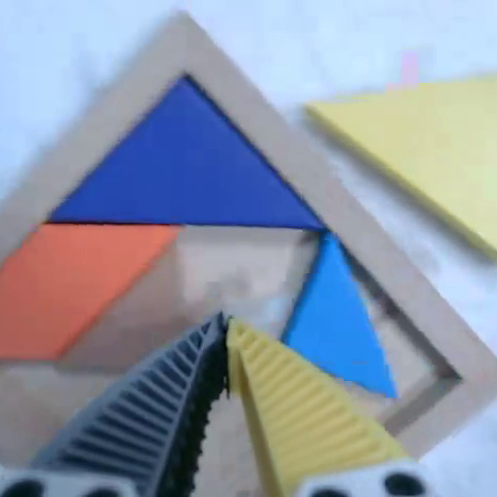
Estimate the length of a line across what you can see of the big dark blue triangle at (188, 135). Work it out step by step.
Real size: about 3.5 cm
Edge pixels: (186, 223), (190, 76)
Size in pixels = sqrt((190 - 186)^2 + (223 - 76)^2) = 147 px
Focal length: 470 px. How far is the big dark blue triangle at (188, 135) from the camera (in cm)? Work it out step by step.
Depth = focal length * real size / size in pixels = 470 * 3.5 / 147 = 11.2 cm
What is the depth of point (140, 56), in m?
0.108
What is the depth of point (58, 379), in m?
0.131
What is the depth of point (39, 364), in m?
0.130
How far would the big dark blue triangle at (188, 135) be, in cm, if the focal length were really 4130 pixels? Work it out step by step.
Depth = focal length * real size / size in pixels = 4130 * 3.5 / 147 = 98.3 cm
